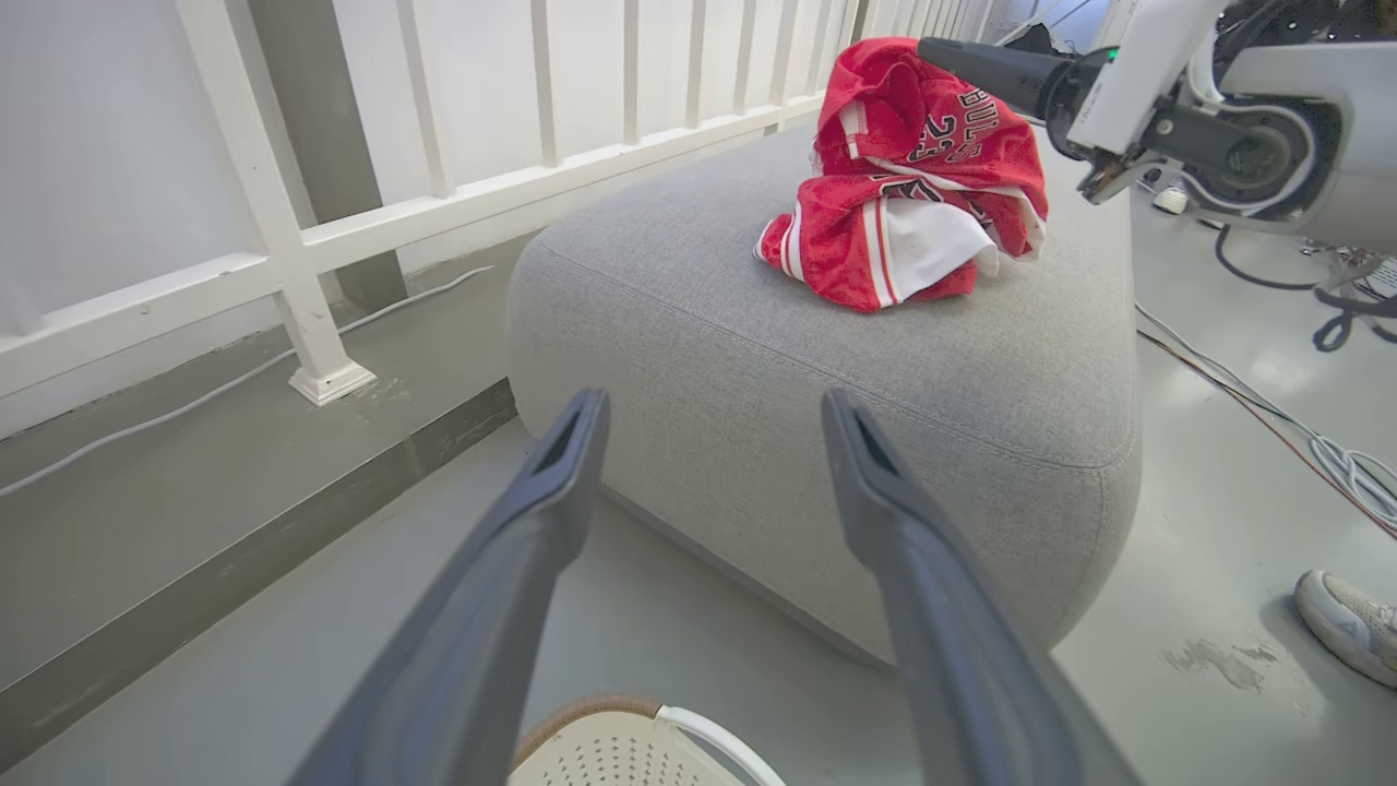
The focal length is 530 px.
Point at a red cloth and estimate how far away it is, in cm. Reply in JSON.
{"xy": [923, 145], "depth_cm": 36.7}
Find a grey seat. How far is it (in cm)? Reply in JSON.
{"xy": [657, 318], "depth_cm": 41.4}
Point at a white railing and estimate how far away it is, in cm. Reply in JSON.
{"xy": [302, 252], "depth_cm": 54.9}
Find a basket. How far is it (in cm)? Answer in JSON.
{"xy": [613, 740], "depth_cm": 36.5}
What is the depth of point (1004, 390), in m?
0.34
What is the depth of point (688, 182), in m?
0.54
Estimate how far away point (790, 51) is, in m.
1.35
